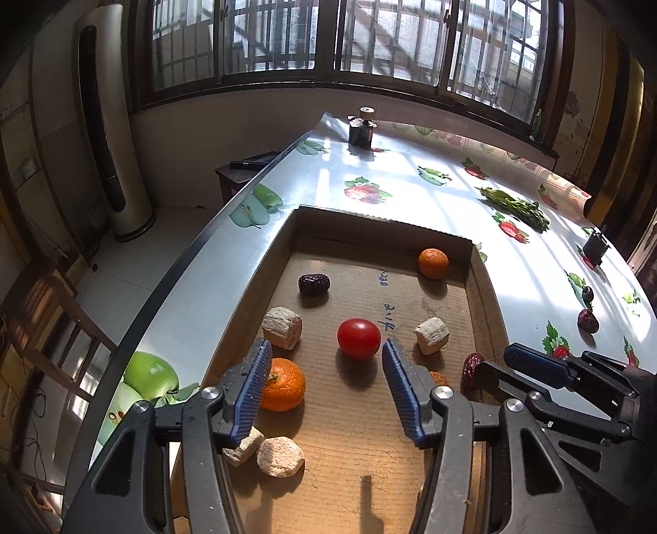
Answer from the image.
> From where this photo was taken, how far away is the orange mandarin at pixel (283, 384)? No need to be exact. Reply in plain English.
Seen from the camera, the orange mandarin at pixel (283, 384) lies at a depth of 141 mm.
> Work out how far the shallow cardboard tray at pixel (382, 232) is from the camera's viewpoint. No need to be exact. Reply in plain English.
The distance between the lens and the shallow cardboard tray at pixel (382, 232) is 262 mm.
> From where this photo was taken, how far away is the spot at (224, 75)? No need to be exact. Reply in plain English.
The spot at (224, 75) lies at roughly 1050 mm from the camera.
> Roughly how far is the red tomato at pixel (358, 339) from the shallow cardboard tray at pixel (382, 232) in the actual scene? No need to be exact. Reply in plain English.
The estimated distance from the shallow cardboard tray at pixel (382, 232) to the red tomato at pixel (358, 339) is 134 mm.
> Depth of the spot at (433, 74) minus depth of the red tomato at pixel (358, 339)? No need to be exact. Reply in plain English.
How much farther the spot at (433, 74) is than the red tomato at pixel (358, 339) from the camera: 743 mm.
